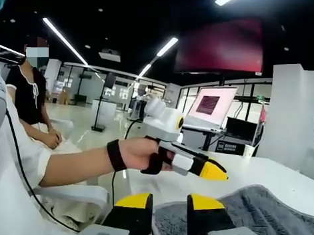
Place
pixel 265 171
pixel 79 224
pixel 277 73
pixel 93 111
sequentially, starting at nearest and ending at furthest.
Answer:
pixel 265 171
pixel 79 224
pixel 277 73
pixel 93 111

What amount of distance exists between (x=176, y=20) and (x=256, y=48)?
8.193 feet

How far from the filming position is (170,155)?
0.243 metres

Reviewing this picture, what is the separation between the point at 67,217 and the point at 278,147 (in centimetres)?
305.9

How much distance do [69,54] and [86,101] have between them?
7.603ft

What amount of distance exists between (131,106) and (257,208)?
539.3 centimetres

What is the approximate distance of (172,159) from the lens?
242 mm

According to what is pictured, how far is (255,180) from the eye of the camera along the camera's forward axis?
0.394 meters

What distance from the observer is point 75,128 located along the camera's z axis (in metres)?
2.987

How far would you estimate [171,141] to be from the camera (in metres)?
0.280

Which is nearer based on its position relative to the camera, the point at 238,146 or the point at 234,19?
the point at 234,19

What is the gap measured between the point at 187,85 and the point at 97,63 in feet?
13.255

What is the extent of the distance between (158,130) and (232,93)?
542 mm

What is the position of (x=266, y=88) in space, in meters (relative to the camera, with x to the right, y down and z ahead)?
(2.876, -0.844, 2.839)

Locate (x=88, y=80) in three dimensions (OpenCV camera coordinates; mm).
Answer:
(-3030, -1660, 5545)

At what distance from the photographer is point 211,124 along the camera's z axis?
670 mm

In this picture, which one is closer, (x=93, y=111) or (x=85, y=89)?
(x=93, y=111)

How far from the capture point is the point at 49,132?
64.1 centimetres

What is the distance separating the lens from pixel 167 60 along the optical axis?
15.025 feet

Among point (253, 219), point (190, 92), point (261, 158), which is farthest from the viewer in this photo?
point (190, 92)

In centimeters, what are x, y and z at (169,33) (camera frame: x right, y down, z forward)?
(26.4, -201.2, 291.5)

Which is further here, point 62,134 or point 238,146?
point 238,146

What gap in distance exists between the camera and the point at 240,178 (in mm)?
400
